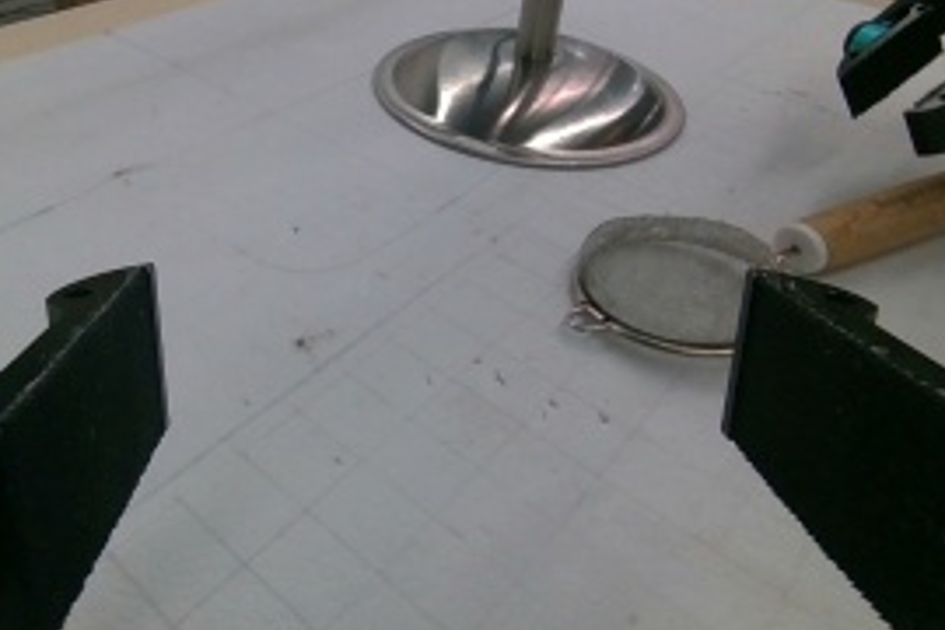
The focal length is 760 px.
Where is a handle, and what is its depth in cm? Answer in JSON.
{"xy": [908, 211], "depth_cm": 27.7}
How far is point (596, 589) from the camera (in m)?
0.17
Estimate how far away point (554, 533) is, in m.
0.18
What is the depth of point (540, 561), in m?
0.18
